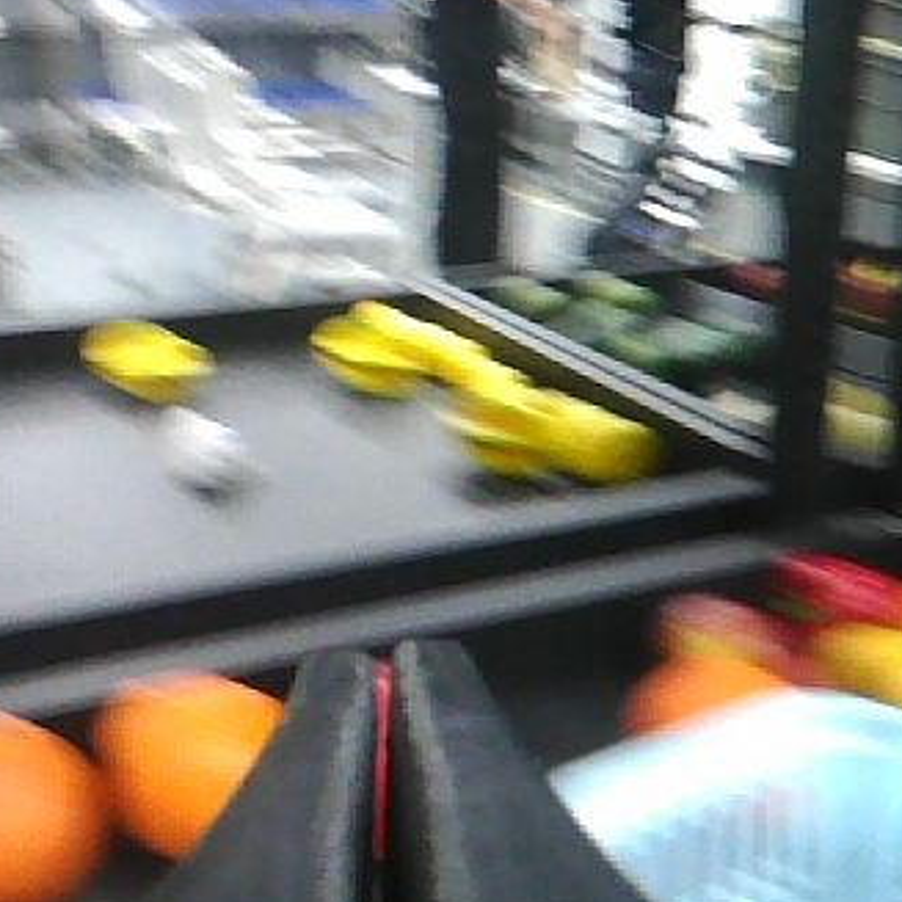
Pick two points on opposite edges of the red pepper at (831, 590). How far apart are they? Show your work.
Real size ≈ 8.2 cm
Opposite edges: (775, 582), (900, 600)
Size in pixels = √((900 - 775)² + (600 - 582)²) = 126 px
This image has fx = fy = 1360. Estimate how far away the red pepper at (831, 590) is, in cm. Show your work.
Distance = focal length × real size / size in pixels = 1360 × 8.2 / 126 = 88.5 cm
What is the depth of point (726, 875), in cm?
56.8
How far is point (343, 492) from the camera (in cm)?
122.3
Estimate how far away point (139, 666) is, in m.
0.782
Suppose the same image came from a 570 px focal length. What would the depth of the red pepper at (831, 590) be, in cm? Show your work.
Distance = focal length × real size / size in pixels = 570 × 8.2 / 126 = 37.1 cm
